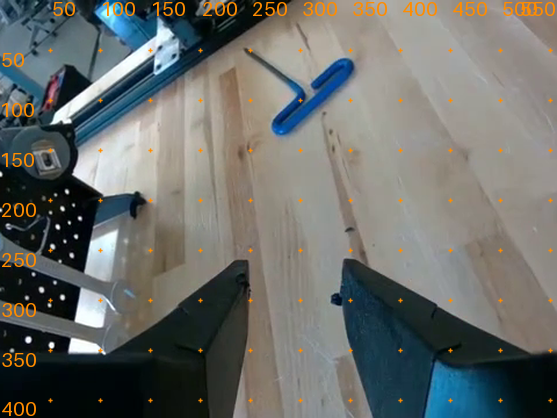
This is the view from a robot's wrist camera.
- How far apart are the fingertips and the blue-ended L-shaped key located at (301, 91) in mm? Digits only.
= 330
